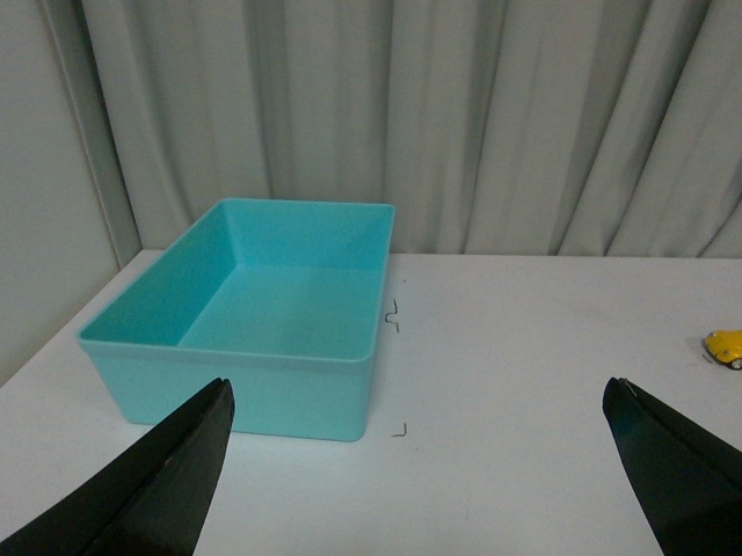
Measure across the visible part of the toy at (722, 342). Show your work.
True size ≈ 3.8 cm
Edges: (722, 330), (722, 364)
Size in pixels = 364 - 330 = 34 px
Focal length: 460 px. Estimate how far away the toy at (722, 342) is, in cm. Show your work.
Distance = focal length × true size / size in pixels = 460 × 3.8 / 34 = 51.4 cm
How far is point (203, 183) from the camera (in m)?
0.618
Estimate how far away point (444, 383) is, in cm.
46.4
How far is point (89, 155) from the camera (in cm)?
56.1
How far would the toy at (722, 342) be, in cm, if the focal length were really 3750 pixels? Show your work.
Distance = focal length × true size / size in pixels = 3750 × 3.8 / 34 = 419.1 cm
